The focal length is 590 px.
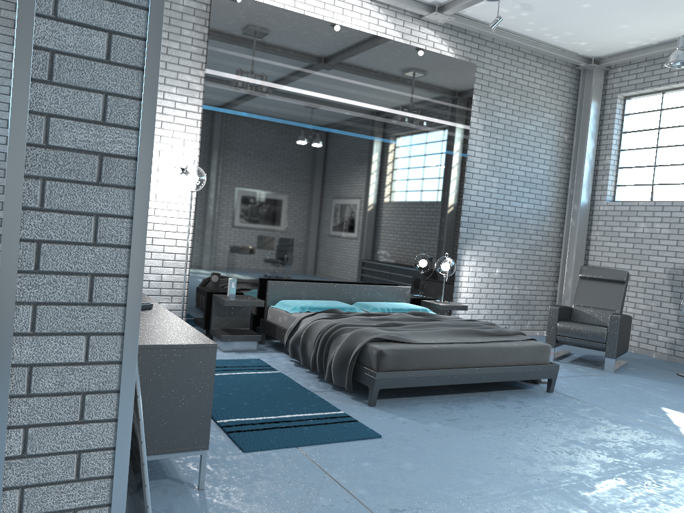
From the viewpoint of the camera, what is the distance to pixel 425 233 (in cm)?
729

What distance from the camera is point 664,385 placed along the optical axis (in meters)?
5.94

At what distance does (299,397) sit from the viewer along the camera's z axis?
433 cm

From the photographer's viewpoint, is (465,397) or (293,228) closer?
(465,397)

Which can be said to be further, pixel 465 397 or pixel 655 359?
pixel 655 359

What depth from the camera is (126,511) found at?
2.12 meters

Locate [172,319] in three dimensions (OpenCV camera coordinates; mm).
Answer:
(-924, 343, 3221)

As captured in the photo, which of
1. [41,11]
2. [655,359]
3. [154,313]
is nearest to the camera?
[41,11]

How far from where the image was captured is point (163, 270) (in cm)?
594

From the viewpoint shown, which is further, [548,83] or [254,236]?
[548,83]

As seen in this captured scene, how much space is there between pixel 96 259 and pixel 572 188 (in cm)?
821

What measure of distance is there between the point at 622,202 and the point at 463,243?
235 cm

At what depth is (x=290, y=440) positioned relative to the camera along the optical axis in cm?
343

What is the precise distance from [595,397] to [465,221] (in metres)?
3.15

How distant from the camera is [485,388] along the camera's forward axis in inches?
203

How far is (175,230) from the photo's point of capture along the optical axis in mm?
5954

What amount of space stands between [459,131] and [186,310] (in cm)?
398

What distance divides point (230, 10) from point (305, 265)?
2.72 metres

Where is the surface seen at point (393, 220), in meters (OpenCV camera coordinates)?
(0.62, -0.43, 7.05)

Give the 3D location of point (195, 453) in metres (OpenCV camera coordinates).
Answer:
(-0.67, 0.90, 2.70)

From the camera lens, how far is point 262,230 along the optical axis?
625 cm

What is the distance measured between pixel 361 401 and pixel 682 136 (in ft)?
19.6

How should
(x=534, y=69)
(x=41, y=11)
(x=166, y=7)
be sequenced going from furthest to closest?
1. (x=534, y=69)
2. (x=166, y=7)
3. (x=41, y=11)
